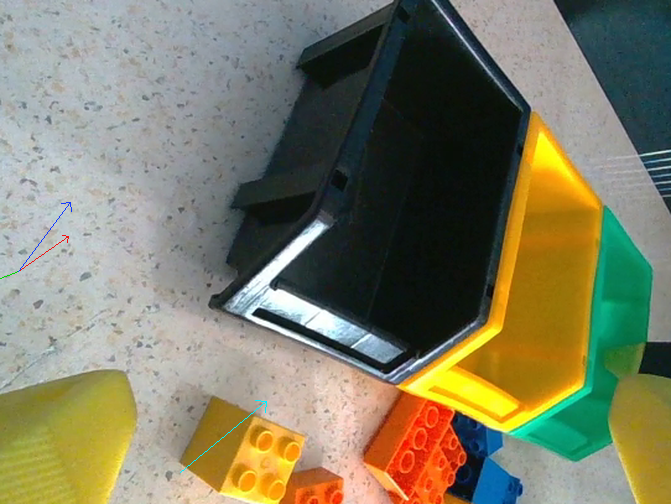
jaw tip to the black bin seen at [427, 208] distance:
0.224 m
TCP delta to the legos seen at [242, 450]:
0.053 m left, then 0.101 m down, then 0.064 m forward
